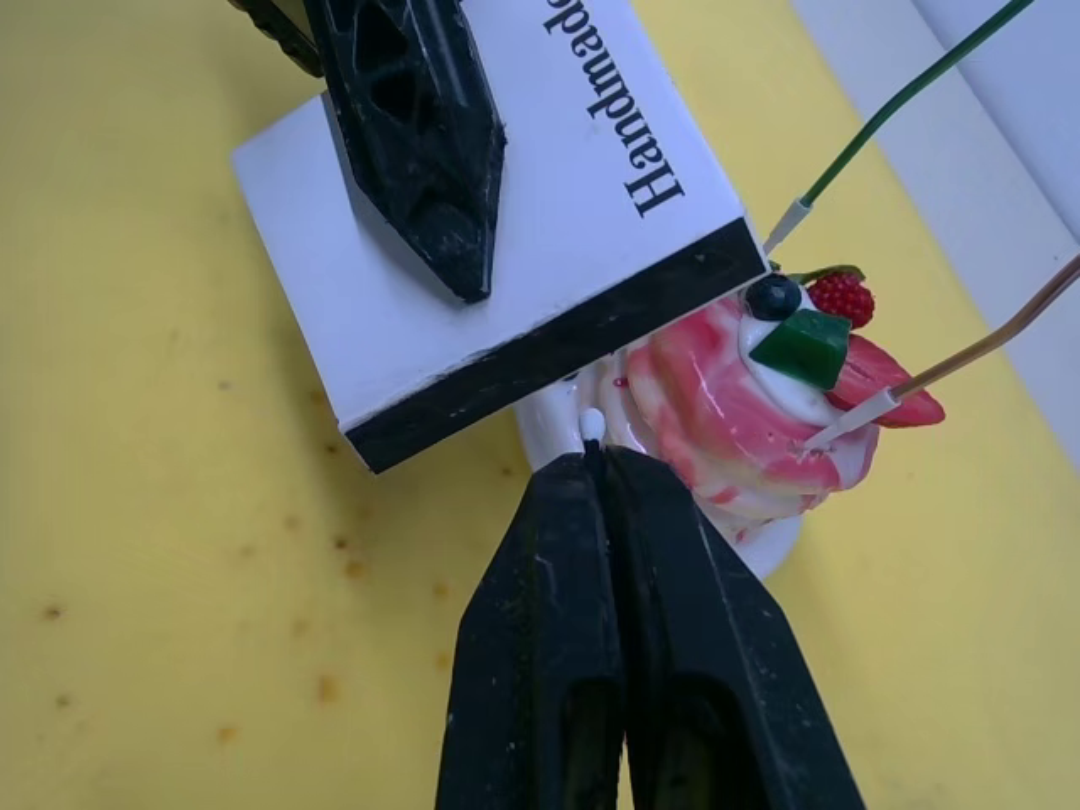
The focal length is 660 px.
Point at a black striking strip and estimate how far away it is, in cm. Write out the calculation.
Location: (699, 274)
Edges: (359, 453), (755, 244)
Apparent size = sqrt((755 - 359)^2 + (453 - 244)^2) = 448 px
Actual size: about 8.2 cm
Distance = focal length * actual size / apparent size = 660 * 8.2 / 448 = 12.1 cm
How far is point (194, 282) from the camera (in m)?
0.197
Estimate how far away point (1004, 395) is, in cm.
41.3
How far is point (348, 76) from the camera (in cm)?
11.7
